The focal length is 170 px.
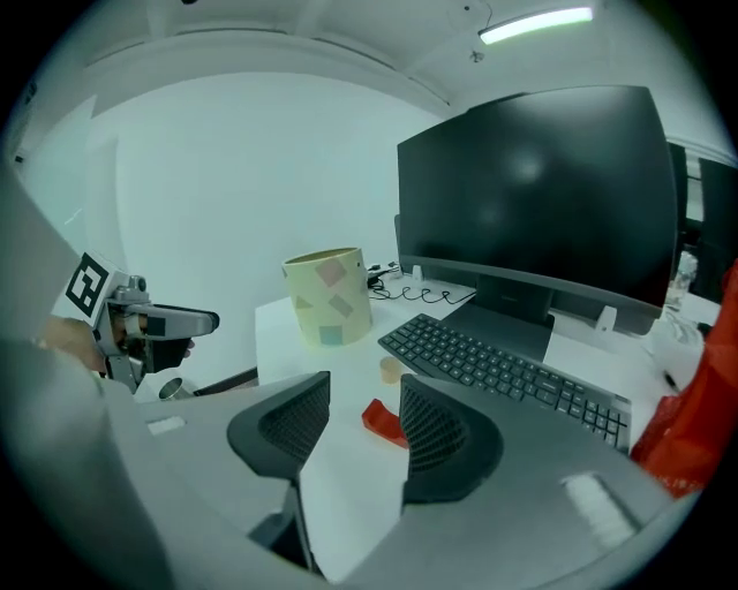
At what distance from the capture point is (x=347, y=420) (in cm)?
20.0

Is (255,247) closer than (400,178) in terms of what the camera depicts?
No

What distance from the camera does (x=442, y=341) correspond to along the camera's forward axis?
289 mm

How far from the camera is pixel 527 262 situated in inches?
8.47

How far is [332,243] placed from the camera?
1361mm

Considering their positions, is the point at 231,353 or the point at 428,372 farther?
the point at 231,353

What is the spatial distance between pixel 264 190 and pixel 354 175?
742mm

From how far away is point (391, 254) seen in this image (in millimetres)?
1676

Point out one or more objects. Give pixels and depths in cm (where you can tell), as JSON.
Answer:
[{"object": "dark monitor", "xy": [535, 197]}, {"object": "red block", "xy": [385, 423], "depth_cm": 17.2}, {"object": "tan round block", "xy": [390, 370], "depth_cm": 23.8}]

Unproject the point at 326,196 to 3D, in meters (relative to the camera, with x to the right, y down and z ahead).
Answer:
(-0.322, -0.747, 1.255)

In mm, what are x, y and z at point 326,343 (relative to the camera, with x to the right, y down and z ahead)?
(-84, 109, 346)

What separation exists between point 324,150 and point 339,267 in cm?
141.6

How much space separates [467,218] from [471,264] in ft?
0.288

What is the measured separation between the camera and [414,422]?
0.076 meters

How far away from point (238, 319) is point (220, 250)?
1.654 feet

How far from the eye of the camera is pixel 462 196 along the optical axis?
0.281m

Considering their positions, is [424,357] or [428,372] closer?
[428,372]

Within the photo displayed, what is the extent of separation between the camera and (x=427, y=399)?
2.64 inches
